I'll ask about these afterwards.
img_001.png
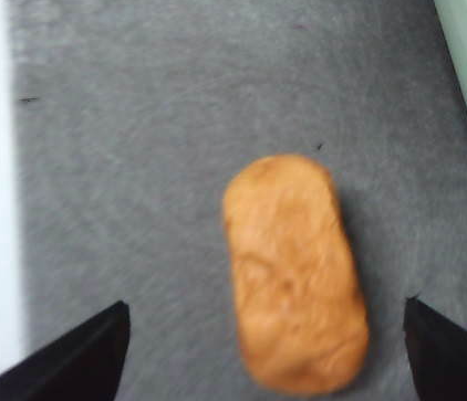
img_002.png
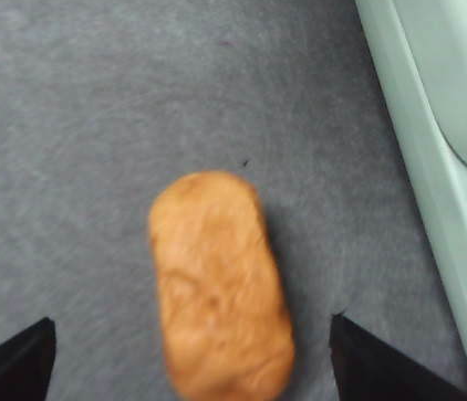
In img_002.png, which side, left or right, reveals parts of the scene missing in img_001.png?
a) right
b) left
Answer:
a) right
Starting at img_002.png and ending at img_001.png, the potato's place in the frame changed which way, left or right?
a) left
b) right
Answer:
b) right
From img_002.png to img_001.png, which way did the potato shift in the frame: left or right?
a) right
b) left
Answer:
a) right
